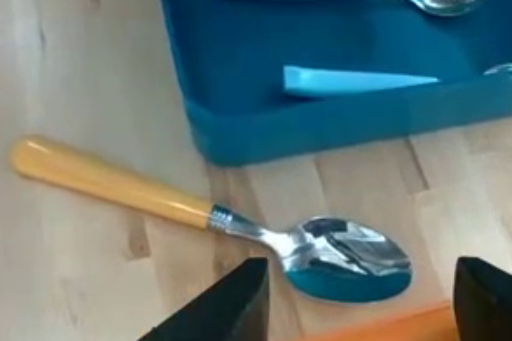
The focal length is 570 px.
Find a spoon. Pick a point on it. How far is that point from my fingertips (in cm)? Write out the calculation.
Where the fingertips would meet: at (378, 285), depth ~ 10.9 cm
Spoon: at (346, 264), depth ~ 25.8 cm
Forward = object depth - fingertip depth = 25.8 - 10.9 = 14.9 cm
Right of the fingertips ~ 0.0 cm
Down from the fingertips ~ 1.6 cm
Total distance = sqrt(forward**2 + right**2 + down**2) = sqrt(14.9**2 + 0.0**2 + 1.6**2) = 15.0 cm
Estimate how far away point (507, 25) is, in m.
0.353
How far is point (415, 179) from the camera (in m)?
0.303
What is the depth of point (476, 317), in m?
0.096
